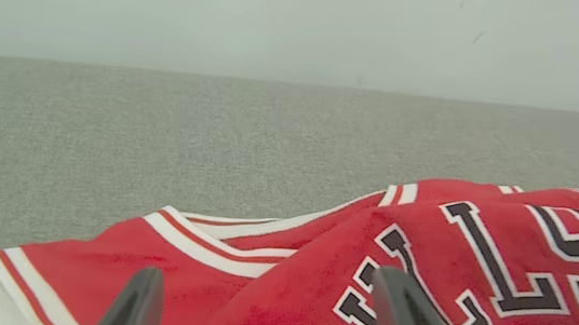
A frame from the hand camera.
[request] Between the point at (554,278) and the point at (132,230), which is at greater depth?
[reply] the point at (132,230)
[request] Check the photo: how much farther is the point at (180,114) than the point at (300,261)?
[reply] approximately 146 mm
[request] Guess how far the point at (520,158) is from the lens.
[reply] approximately 392 mm
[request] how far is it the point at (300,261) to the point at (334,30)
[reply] approximately 413 mm
